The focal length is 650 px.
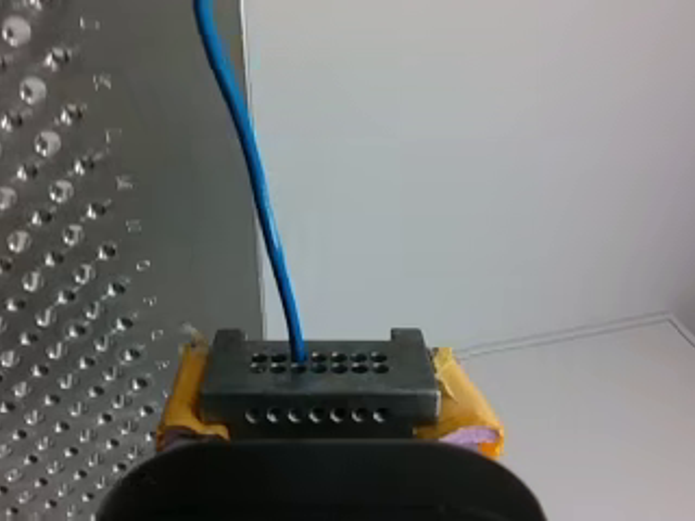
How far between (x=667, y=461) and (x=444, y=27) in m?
0.834

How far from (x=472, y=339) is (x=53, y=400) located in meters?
1.151

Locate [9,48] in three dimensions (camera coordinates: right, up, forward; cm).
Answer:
(-10.9, 6.8, 20.8)

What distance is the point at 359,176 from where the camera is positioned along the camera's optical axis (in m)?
1.067

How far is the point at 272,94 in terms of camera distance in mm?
943

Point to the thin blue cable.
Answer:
[263, 218]

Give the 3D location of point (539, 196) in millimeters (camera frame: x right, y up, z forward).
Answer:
(342, 114, 1199)

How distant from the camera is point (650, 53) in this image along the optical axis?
3.555ft

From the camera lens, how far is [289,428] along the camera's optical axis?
4.28 inches

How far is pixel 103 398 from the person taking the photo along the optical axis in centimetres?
30.8

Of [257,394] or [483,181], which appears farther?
[483,181]

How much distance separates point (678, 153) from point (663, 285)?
1.090 ft

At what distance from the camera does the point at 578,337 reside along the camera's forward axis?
1.430 metres

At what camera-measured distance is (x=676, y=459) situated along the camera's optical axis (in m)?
1.183

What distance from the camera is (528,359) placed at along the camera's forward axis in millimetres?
1373

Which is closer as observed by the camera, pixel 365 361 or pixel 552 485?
pixel 365 361

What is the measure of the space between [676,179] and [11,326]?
4.131 feet

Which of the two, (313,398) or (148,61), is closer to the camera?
(313,398)
